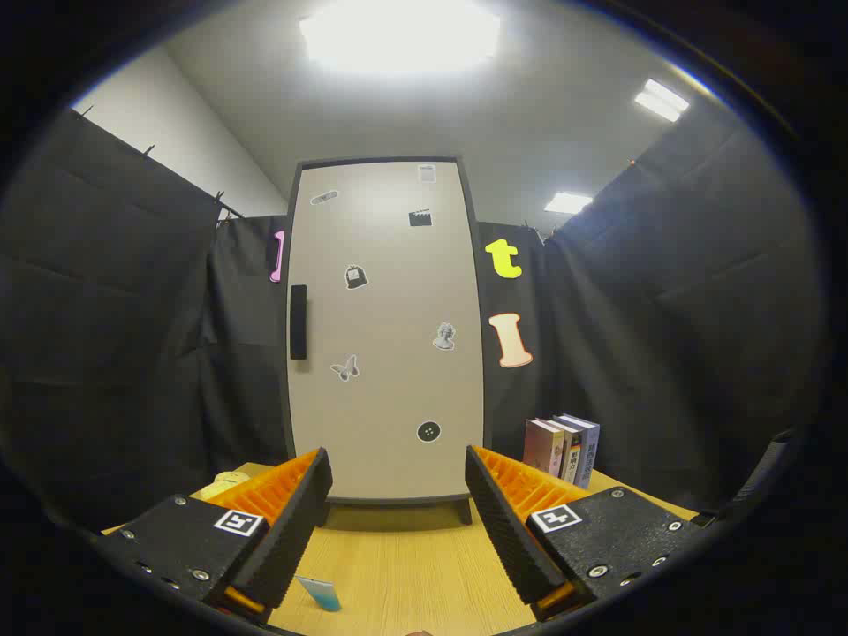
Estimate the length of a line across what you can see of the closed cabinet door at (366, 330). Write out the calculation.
Physical size: about 32.9 cm
Opposite edges: (289, 331), (482, 329)
Size in the image = sqrt((482 - 289)^2 + (331 - 329)^2) = 193 px
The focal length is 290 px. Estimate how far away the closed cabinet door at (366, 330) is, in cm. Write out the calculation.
Depth = focal length * physical size / size in the image = 290 * 32.9 / 193 = 49.4 cm
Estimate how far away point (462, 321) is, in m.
0.491
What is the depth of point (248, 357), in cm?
109.2
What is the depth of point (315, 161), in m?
0.540
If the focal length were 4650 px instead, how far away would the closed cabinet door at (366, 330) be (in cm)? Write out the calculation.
Depth = focal length * physical size / size in the image = 4650 * 32.9 / 193 = 792.7 cm
